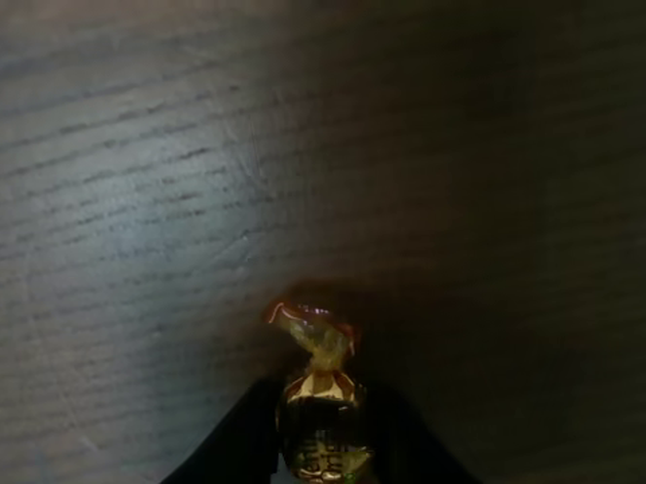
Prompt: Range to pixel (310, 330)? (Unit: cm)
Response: 8.8 centimeters

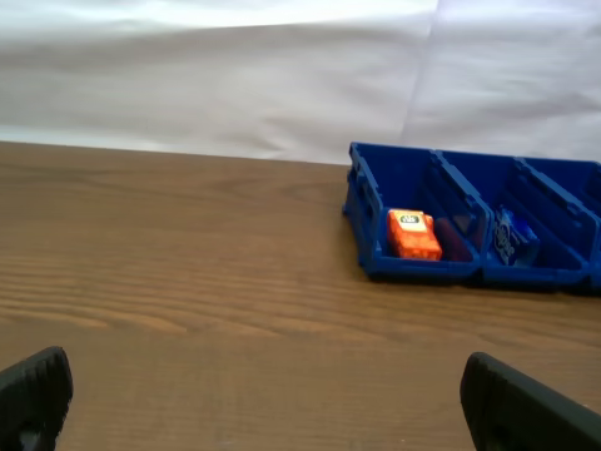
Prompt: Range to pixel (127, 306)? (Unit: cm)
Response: 32.2 centimeters

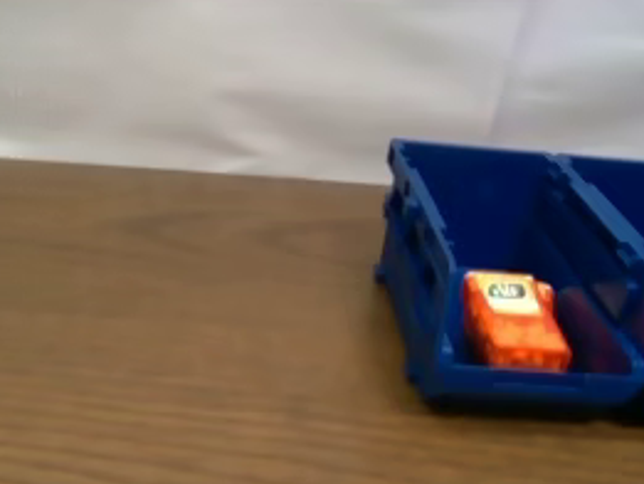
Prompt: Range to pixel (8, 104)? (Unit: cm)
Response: 57.4 centimeters

